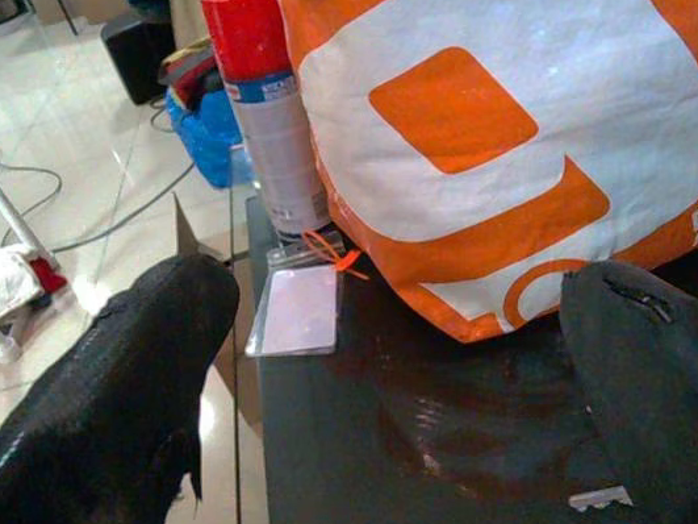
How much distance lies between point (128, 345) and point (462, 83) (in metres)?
0.203

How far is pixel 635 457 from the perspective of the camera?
7.6cm

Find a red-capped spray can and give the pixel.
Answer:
(263,115)

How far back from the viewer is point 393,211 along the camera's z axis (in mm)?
284

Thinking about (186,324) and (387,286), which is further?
(387,286)

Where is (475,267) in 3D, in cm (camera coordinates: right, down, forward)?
(6.9, 0.3, 29.2)

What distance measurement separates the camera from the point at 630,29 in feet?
0.727

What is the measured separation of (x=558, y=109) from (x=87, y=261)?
1.398 meters

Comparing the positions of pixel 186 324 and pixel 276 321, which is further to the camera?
pixel 276 321

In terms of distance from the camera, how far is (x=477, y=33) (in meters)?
0.221

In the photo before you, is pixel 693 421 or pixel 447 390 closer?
pixel 693 421

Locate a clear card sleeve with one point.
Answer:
(301, 308)

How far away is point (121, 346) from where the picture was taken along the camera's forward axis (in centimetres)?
6.7

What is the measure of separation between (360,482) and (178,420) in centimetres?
23.2

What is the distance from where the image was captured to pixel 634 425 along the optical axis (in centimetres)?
7.6

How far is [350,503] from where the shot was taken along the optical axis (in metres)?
0.281

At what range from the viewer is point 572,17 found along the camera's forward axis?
21.8 centimetres

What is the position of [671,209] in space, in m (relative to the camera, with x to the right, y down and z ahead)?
(0.175, -0.028, 0.286)
